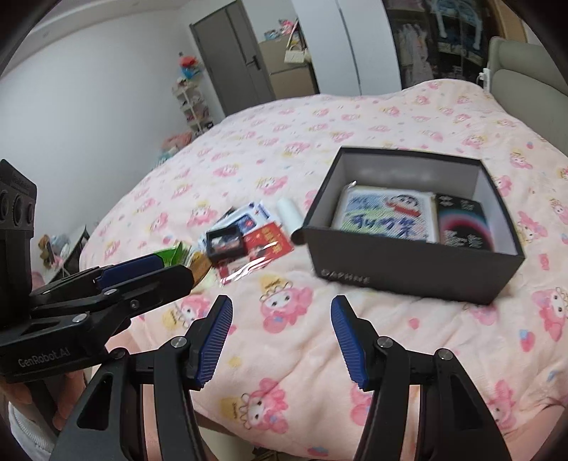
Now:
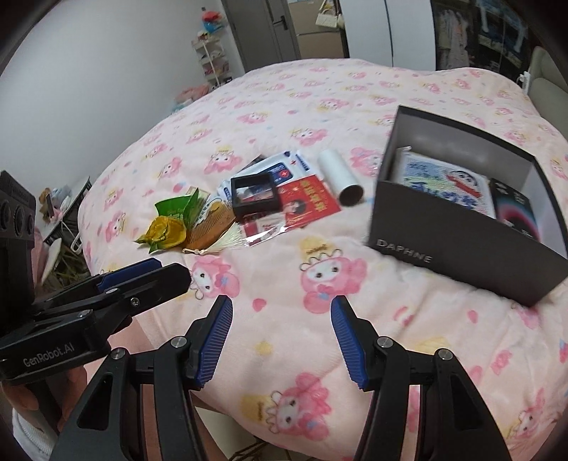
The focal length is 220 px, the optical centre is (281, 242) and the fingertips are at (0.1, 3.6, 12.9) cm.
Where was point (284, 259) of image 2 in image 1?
[248, 294]
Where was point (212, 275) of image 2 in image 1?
[196, 310]
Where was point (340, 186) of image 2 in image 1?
[292, 230]
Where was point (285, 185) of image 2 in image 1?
[249, 233]
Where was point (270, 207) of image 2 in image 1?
[238, 253]
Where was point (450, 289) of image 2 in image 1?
[391, 303]
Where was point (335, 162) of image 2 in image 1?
[289, 210]
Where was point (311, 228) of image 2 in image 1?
[269, 267]
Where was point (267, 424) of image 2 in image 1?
[241, 421]
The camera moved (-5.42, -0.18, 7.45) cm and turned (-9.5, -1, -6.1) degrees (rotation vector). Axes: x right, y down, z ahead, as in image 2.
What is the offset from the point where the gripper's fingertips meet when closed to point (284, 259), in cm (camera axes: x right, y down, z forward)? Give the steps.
Match in image 1: (248, 294)
Lens distortion: small
Corrected for the turn = (248, 294) rotated by (9.5, 1, 6.1) degrees = (249, 253)
Parallax in x = 249 - 284 = -35 px
Pixels from centre = 249 - 281 = -32 px
Depth = (focal length · move right - pixels from centre · move ahead) / parallax = (220 · (-5.42) - (-32) · 7.45) / (-35) = (-1192.4 - (-238.4)) / (-35) = -954 / (-35) = 27.3 cm
Right of the camera = (x - centre x) · depth / focal length = (284 - 281) · 27.3 / 220 = 0.4 cm
Down from the camera = (y - centre y) · depth / focal length = (259 - 242) · 27.3 / 220 = 2.1 cm
From the fingertips = (right, down, depth) - fingertips = (0.4, 2.1, 27.3) - (0.1, 3.6, 12.9) = (0.3, -1.5, 14.4) cm
Between the fingers? no
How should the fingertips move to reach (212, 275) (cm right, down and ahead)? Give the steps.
Match in image 1: (196, 310)
Lens distortion: too large to triangulate
Depth ≈ 27.7 cm
Right of the camera ≈ -9.0 cm
Down from the camera ≈ 4.3 cm
From the fingertips = (right, down, depth) - fingertips = (-9.0, 4.3, 27.7) - (0.1, 3.6, 12.9) = (-9.1, 0.7, 14.8) cm
Between the fingers? no
